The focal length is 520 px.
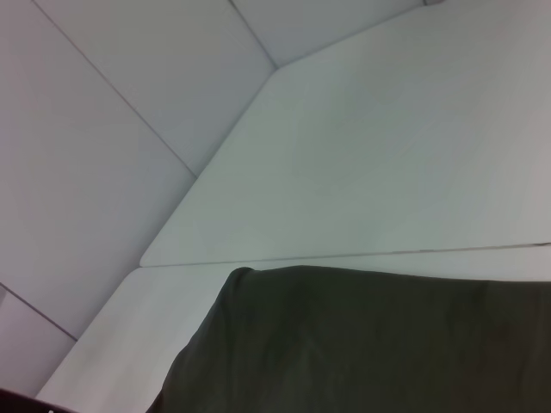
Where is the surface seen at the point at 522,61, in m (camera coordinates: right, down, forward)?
(0.294, -0.180, 0.643)

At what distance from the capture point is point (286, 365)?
1.721ft

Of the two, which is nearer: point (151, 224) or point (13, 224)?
point (13, 224)

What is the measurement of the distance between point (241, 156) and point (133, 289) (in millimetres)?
315

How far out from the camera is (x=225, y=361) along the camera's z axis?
22.68 inches

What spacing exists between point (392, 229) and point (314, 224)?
126 mm

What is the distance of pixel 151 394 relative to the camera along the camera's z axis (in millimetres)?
636

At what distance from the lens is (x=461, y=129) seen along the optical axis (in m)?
0.622

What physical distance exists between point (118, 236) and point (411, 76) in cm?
58.0

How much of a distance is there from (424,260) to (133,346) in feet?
1.465

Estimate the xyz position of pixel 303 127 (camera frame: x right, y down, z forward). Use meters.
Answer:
(0.040, -0.142, 0.909)

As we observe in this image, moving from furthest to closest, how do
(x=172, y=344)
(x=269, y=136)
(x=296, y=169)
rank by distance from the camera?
(x=269, y=136)
(x=296, y=169)
(x=172, y=344)

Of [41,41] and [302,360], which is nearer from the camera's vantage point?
[302,360]

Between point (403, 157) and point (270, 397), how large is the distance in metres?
0.330

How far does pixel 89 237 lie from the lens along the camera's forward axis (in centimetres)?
92.5

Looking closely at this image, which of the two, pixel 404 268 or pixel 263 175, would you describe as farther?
pixel 263 175

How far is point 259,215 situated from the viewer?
0.784 metres

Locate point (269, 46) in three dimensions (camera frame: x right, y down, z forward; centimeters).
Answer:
(-2.4, -36.6, 118.1)

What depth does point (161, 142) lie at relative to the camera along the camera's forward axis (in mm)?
1036

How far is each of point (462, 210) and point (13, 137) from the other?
2.321 feet

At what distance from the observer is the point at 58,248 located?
888 millimetres

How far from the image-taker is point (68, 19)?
3.047ft

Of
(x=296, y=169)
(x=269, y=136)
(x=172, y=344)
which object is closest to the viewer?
(x=172, y=344)
